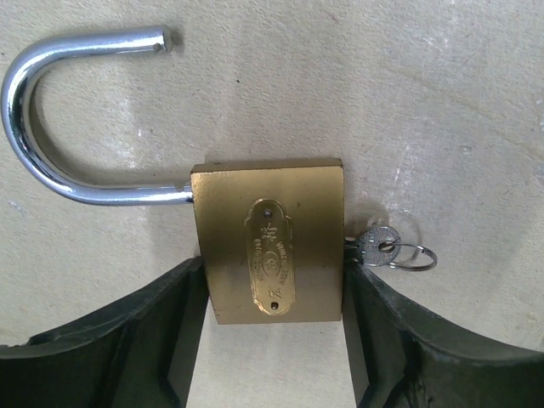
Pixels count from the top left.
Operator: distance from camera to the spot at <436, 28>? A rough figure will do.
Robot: 11cm
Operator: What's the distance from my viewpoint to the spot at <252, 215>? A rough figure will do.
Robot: 13cm
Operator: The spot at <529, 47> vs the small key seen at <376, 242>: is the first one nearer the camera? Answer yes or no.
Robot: Yes
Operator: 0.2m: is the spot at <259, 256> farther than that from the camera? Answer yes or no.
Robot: No
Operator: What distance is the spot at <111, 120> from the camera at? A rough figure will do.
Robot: 13cm
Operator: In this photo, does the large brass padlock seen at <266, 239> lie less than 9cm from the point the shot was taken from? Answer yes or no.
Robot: No
